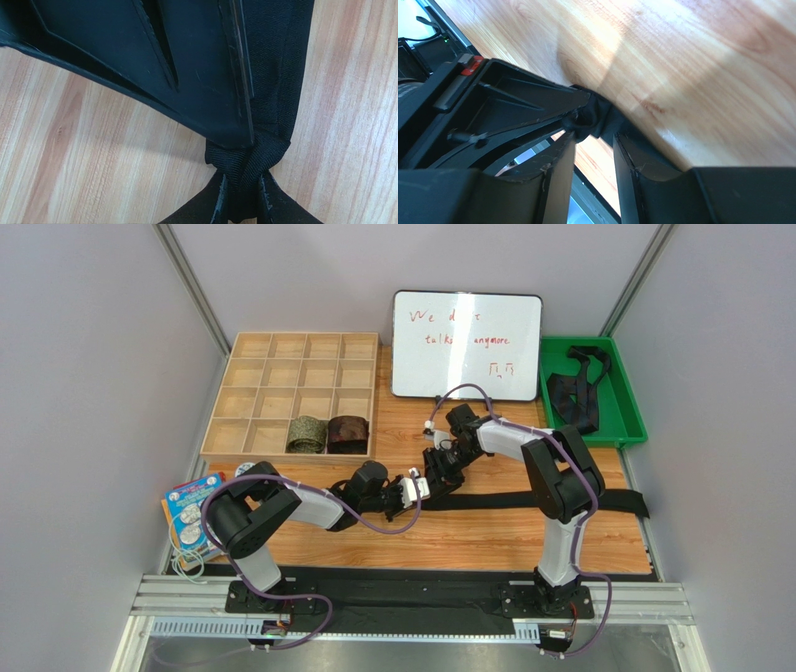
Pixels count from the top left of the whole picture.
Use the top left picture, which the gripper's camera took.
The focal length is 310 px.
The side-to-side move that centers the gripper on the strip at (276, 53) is 1.6 centimetres right.
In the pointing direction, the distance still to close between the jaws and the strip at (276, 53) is 5.3 centimetres.
